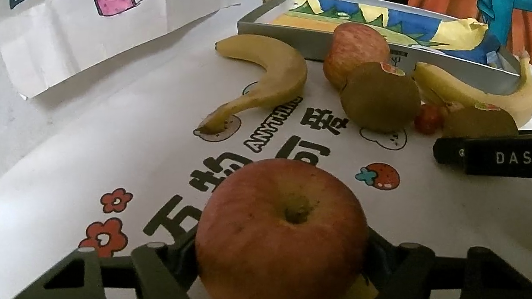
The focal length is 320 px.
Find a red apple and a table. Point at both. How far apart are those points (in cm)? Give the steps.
Red apple: pixel (282, 234), depth ≈ 10.4 cm
Table: pixel (64, 165), depth ≈ 20.3 cm
Difference in the image plane ≈ 16.6 cm
Depth difference = 20.3 − 10.4 = 9.9 cm
Total distance = √(difference in the image plane² + depth difference²) = √(16.6² + 9.9²) = 19.3 cm
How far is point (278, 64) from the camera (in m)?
0.29
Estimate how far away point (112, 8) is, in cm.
24.5
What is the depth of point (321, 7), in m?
0.53
